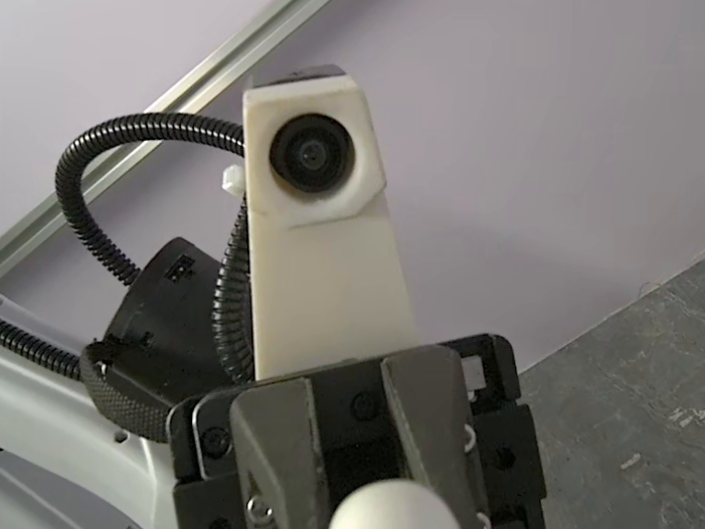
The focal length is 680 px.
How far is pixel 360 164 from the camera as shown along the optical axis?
174 millimetres

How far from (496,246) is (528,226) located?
0.036 metres

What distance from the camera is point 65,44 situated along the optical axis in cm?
62.8

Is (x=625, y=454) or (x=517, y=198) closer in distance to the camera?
(x=625, y=454)

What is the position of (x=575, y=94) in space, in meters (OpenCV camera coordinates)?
(0.207, -0.146, 0.604)

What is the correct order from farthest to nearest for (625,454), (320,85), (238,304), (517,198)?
(517,198) → (625,454) → (238,304) → (320,85)

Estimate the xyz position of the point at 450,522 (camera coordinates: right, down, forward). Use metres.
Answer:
(0.016, 0.037, 0.104)

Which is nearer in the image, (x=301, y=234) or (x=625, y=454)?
(x=301, y=234)

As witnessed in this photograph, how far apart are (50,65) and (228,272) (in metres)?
0.507

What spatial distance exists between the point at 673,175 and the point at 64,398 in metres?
0.544

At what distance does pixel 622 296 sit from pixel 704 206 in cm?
11.2

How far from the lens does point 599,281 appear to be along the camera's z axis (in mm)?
663

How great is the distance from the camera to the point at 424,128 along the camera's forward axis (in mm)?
628

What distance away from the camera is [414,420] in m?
0.155

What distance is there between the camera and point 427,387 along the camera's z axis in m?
0.167

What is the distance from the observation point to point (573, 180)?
24.85 inches

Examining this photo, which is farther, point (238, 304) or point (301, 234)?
point (238, 304)

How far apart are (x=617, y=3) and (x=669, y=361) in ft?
0.955

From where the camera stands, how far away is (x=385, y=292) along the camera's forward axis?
7.91 inches

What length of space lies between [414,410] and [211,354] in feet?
0.405

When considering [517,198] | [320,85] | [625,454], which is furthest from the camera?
[517,198]

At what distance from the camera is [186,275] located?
0.274 meters

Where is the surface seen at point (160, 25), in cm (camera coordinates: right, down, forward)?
(-16.6, -19.9, 61.2)
